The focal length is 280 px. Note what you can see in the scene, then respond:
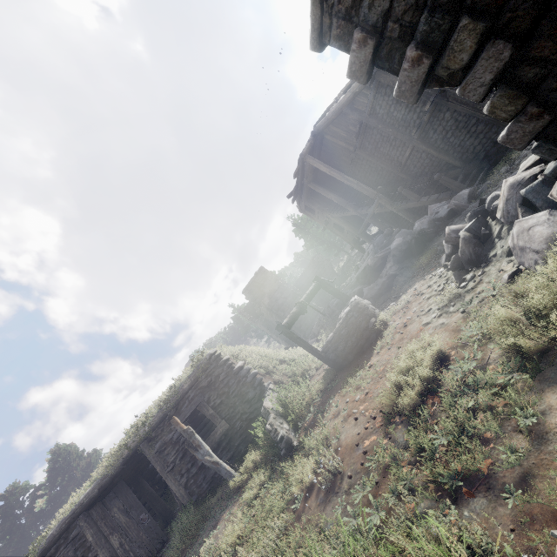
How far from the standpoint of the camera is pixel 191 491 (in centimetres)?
810

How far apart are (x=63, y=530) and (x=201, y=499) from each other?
4.22m

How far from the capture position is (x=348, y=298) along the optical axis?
8.12 metres

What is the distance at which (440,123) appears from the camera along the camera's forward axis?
12852 millimetres

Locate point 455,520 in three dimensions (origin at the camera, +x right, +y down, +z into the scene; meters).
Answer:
(1.37, 1.86, 2.15)

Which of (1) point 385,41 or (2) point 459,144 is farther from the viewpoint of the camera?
(2) point 459,144

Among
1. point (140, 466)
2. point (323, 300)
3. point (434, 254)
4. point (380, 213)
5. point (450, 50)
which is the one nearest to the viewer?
point (450, 50)

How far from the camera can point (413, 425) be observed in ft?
10.8

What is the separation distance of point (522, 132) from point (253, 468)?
7.87 metres

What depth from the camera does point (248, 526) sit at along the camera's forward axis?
4523 millimetres

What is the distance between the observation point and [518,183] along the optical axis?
4512 millimetres

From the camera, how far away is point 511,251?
4438 millimetres

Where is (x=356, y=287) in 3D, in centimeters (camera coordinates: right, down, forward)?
(310, 36, 1107)

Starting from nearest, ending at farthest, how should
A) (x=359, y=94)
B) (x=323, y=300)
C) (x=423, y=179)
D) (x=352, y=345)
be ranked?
1. (x=352, y=345)
2. (x=359, y=94)
3. (x=423, y=179)
4. (x=323, y=300)

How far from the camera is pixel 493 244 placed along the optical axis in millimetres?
4965

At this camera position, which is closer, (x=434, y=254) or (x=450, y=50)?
(x=450, y=50)

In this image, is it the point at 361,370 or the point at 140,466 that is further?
the point at 140,466

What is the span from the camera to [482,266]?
4914 millimetres

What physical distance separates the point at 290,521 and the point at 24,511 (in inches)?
1900

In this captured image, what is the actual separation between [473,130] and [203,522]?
675 inches

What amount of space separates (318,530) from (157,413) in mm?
7081

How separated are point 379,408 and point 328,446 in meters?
1.07

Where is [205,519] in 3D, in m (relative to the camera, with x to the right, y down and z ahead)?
(-1.76, 5.82, 6.73)
